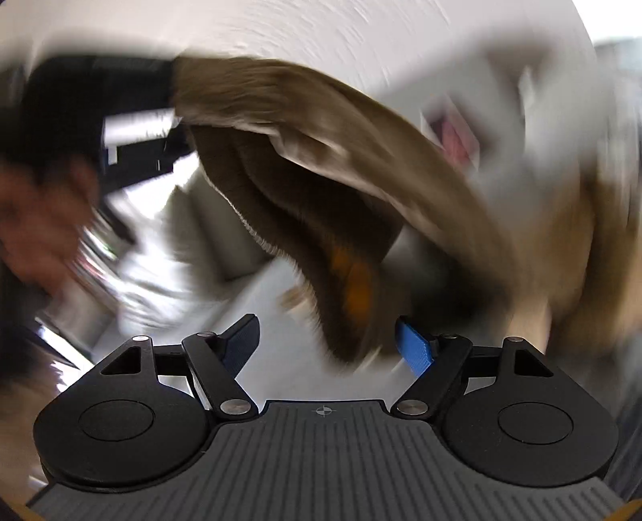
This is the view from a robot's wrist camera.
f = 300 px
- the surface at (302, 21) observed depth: 64.5 cm
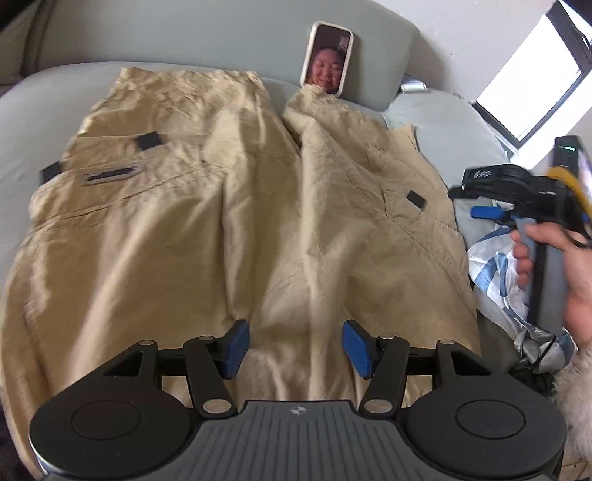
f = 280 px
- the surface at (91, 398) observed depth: 4.9 cm
